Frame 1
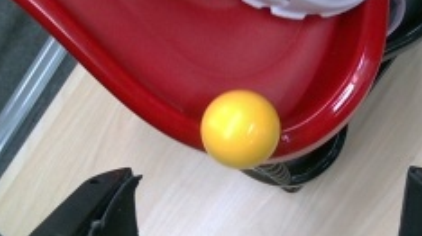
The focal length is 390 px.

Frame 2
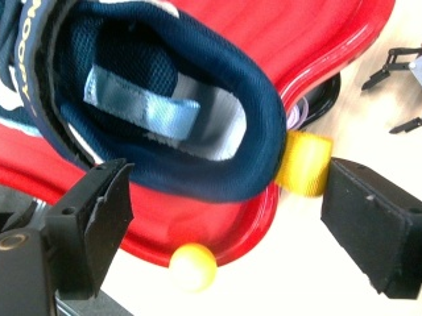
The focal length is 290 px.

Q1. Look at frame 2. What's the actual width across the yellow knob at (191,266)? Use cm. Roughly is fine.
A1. 3

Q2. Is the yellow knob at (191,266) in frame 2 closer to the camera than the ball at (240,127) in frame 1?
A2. No.

